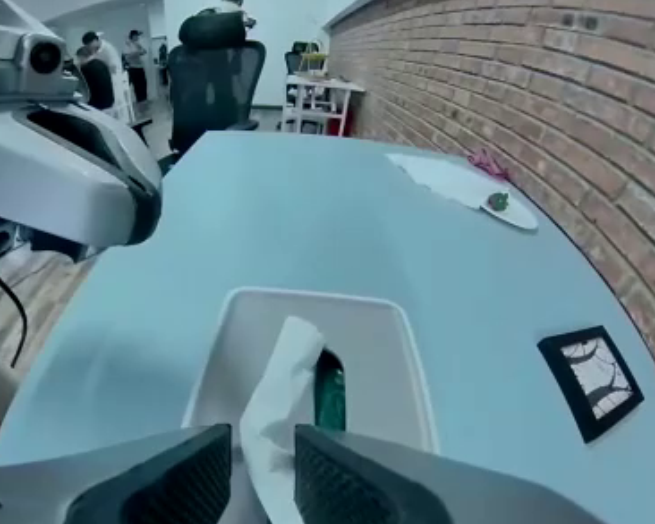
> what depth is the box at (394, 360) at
Around 21.3 centimetres
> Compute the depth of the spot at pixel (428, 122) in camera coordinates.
Around 114.4 centimetres
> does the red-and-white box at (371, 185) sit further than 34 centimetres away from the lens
No red-and-white box visible
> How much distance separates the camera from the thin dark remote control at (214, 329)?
Thin dark remote control not found
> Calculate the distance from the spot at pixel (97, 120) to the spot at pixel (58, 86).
Around 3.9 centimetres
